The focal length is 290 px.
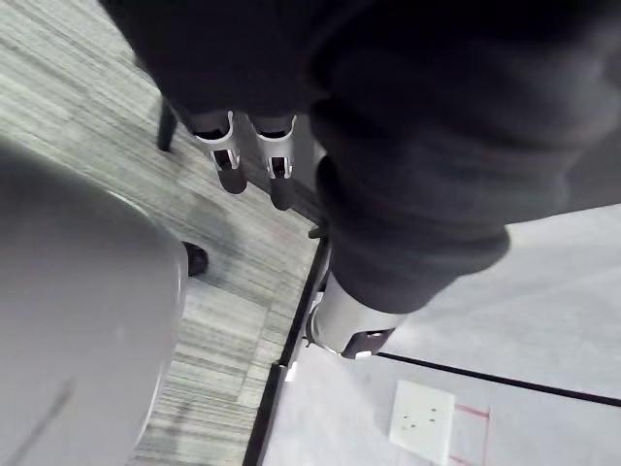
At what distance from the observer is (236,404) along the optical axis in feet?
2.05

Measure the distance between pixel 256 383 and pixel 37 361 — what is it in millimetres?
636

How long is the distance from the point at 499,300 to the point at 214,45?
0.42m

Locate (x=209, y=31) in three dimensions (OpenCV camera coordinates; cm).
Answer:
(-2.4, -4.6, 6.4)

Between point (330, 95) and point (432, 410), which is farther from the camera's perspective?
point (432, 410)

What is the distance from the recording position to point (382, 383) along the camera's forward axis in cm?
46.2

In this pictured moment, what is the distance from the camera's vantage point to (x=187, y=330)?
1.938 ft

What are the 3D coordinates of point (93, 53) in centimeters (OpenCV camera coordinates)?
(-41.5, -35.3, 54.3)

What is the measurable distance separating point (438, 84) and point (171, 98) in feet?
0.27

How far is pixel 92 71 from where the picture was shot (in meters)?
0.54

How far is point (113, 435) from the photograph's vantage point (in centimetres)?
9.9

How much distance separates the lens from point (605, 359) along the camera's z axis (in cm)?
28.0

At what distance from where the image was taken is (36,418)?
0.08 metres

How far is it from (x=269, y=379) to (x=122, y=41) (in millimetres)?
760

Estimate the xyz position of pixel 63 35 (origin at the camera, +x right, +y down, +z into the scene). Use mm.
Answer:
(-453, -373, 519)

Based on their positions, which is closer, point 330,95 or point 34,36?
point 330,95

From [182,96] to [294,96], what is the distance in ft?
0.13

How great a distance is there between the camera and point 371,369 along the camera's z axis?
49.1 cm

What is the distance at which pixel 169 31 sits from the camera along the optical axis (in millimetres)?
68

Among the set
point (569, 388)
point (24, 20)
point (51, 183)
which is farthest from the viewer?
point (24, 20)

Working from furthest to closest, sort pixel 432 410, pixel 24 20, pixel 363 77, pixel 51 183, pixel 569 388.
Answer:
pixel 24 20 → pixel 432 410 → pixel 569 388 → pixel 51 183 → pixel 363 77

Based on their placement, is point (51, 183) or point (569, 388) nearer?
point (51, 183)

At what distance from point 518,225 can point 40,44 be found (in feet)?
2.71
